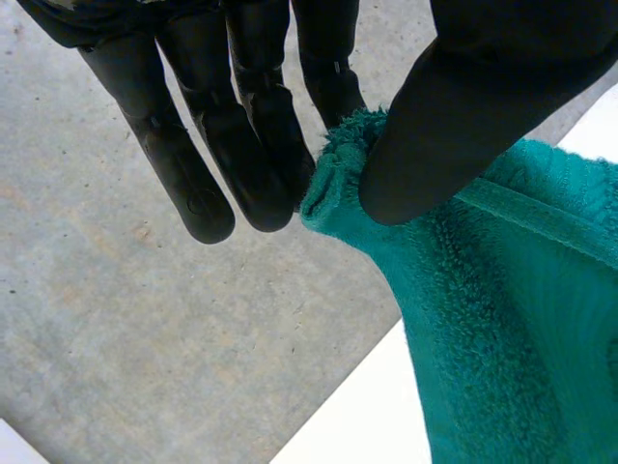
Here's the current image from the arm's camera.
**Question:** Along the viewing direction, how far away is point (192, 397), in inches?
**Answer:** ~23.6 inches

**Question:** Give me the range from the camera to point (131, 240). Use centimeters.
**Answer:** ~60.1 centimeters

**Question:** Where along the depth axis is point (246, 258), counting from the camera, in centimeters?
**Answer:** ~63.4 centimeters

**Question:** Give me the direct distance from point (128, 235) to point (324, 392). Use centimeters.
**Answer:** ~41.3 centimeters

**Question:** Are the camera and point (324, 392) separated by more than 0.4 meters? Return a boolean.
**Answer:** True

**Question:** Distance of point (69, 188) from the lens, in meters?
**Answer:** ~0.589 meters

